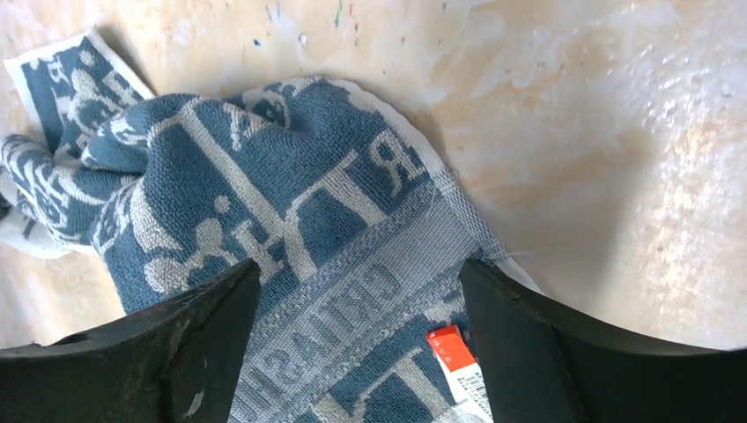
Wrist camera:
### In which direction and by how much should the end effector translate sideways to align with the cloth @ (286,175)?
0.030 m left

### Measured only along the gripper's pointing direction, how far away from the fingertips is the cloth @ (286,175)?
around 0.028 m

